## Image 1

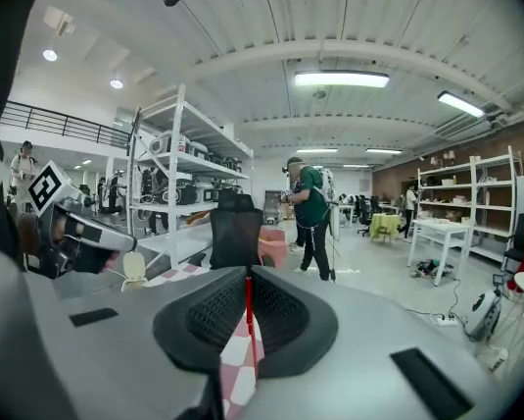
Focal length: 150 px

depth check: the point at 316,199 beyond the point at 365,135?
No.
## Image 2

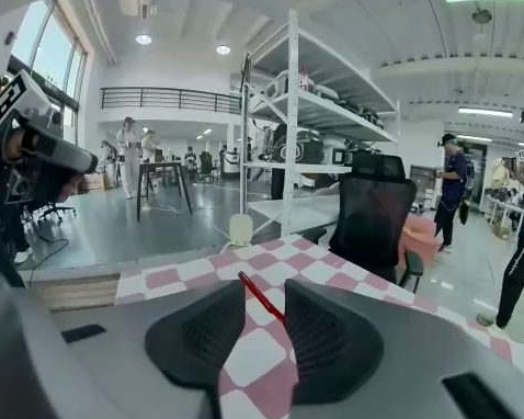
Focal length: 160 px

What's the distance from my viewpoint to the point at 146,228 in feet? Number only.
6
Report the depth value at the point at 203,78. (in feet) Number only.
18
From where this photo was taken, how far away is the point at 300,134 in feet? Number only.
4
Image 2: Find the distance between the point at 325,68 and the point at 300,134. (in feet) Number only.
2
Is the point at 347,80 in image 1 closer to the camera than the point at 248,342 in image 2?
No.
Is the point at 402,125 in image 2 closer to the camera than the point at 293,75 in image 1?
No.
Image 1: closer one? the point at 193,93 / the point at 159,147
point at 159,147
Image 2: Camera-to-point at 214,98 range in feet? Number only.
20
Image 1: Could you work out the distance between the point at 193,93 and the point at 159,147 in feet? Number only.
6
